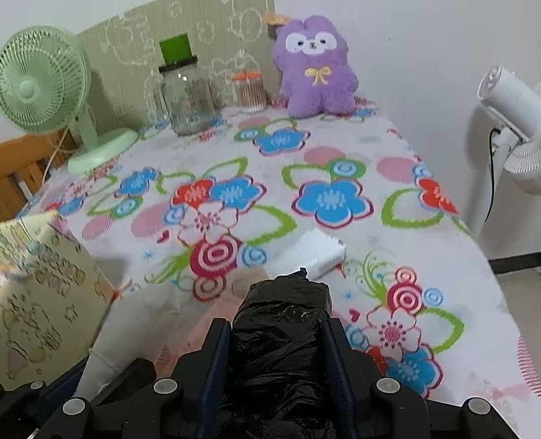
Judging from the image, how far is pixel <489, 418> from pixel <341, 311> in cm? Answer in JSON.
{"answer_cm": 15.7}

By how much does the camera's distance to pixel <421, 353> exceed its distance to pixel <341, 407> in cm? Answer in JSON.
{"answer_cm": 9.6}

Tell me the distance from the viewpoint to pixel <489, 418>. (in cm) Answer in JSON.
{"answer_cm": 5.2}

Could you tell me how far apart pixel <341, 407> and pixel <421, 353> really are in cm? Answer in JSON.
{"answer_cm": 12.8}

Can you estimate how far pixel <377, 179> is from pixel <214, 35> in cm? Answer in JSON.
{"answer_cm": 47.2}

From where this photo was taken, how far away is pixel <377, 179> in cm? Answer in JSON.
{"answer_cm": 33.1}

